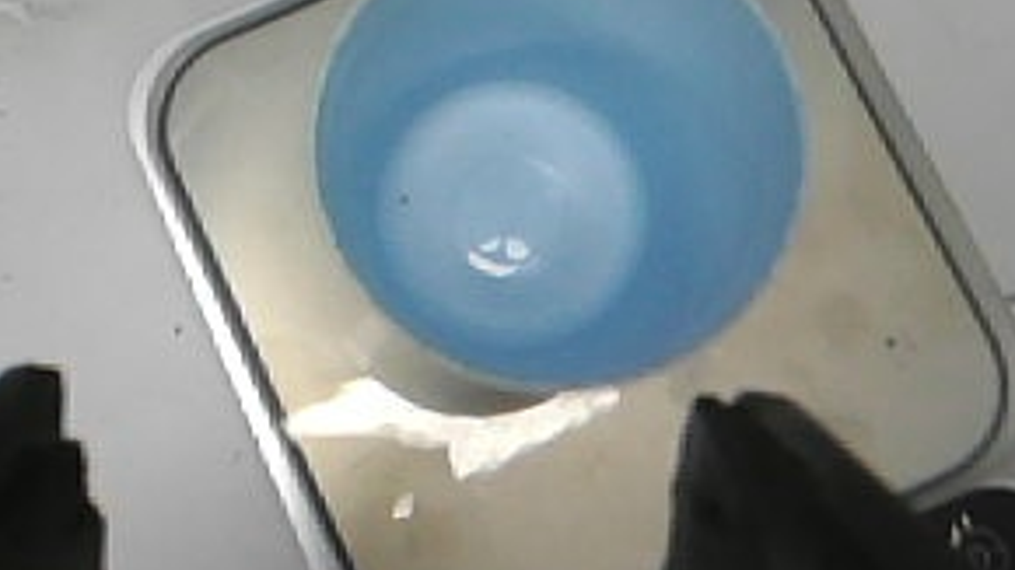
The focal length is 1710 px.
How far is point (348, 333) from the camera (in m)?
0.330
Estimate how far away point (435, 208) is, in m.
0.332
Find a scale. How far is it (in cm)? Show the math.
Position in the image: (477, 529)
Edges: (300, 531), (969, 245)
Span in the image = √((969 - 300)² + (531 - 245)²) = 728 px
Actual span ≈ 14.2 cm
Distance from the camera = focal length × actual span / span in the image = 1710 × 14.2 / 728 = 33.4 cm
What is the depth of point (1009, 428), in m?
0.334
